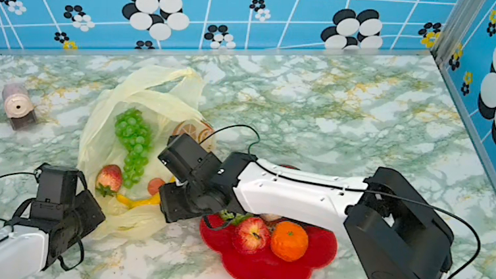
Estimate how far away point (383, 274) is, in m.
0.524
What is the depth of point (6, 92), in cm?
105.3
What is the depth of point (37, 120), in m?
1.090
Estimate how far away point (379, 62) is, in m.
1.204
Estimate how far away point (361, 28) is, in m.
1.213
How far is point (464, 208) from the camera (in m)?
0.961
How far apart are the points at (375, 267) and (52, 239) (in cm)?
41.8
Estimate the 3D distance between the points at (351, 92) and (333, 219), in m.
0.653
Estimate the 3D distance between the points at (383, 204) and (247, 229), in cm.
33.8
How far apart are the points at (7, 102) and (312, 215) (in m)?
0.689
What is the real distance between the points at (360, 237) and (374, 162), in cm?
56.8
